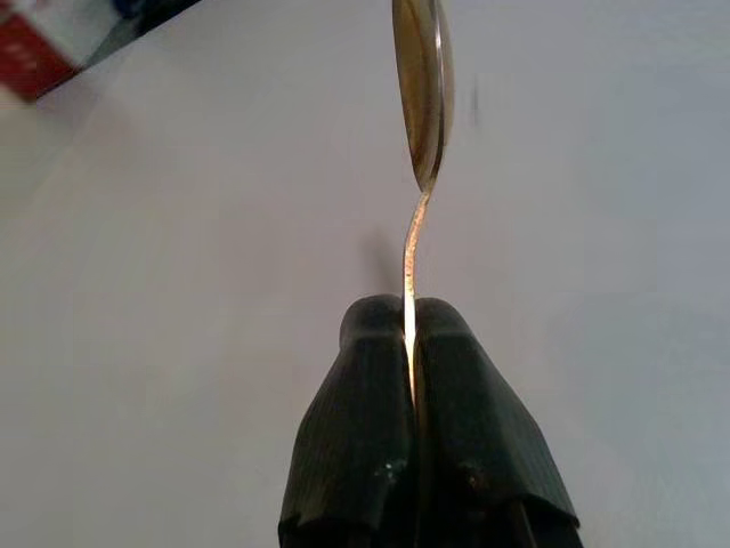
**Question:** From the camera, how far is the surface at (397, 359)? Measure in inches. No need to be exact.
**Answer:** approx. 3 in

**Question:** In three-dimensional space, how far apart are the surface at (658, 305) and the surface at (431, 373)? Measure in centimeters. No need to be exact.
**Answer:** approx. 8 cm

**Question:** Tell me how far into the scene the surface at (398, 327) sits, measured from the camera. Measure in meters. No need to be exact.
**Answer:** approx. 0.08 m

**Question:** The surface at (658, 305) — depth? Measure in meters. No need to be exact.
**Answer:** approx. 0.12 m

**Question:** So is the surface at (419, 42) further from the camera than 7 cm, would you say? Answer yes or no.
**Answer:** yes

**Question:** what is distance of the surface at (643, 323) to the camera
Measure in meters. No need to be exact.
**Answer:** approx. 0.11 m

